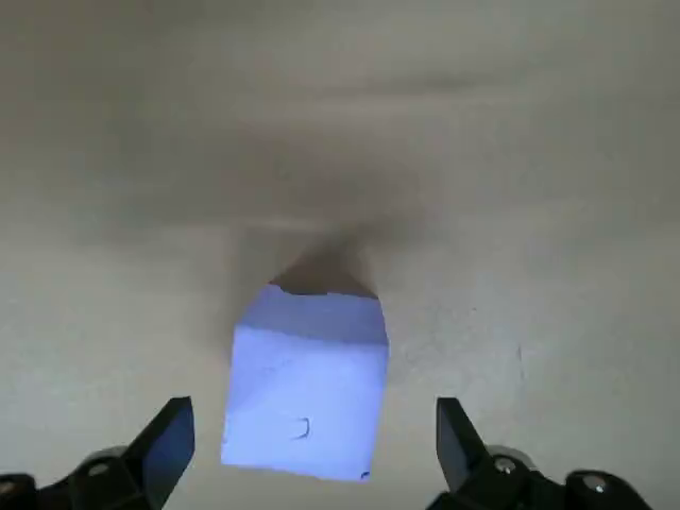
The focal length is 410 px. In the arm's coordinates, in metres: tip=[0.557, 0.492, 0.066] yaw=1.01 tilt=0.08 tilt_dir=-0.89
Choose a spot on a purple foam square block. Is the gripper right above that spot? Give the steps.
Purple foam square block: pixel (310, 356)
Going straight down, the gripper lands at: (318, 400)
Error right in the picture ≈ -0.001 m
Error up in the picture ≈ 0.021 m
Picture right, in the arm's axes = (cos(yaw), sin(yaw)) = (cos(1.01), sin(1.01)) = (0.532, 0.847)
Picture up, in the arm's axes = (-sin(yaw), cos(yaw)) = (-0.847, 0.532)
Move = error right × picture right + error up × picture up = -0.001 × (0.532, 0.847) + 0.021 × (-0.847, 0.532) = (-0.018, 0.010) m
Goal = tip + move = (0.557, 0.492) + (-0.018, 0.010) = (0.539, 0.502) m
Distance to move = √((-0.018)² + 0.010²) = 0.021 m
Lined up (within 0.02 m)? 0.021 ≥ 0.02, so no
